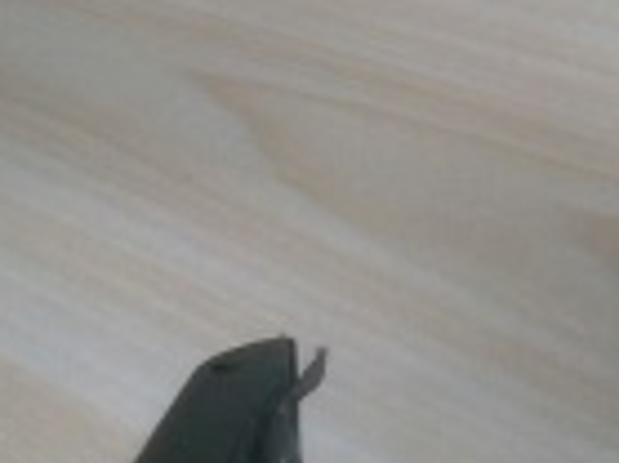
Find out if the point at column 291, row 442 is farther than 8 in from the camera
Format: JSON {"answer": false}
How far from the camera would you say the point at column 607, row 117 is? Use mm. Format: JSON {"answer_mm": 173}
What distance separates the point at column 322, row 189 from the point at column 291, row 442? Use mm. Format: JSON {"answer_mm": 91}
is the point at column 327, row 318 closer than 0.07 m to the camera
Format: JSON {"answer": false}
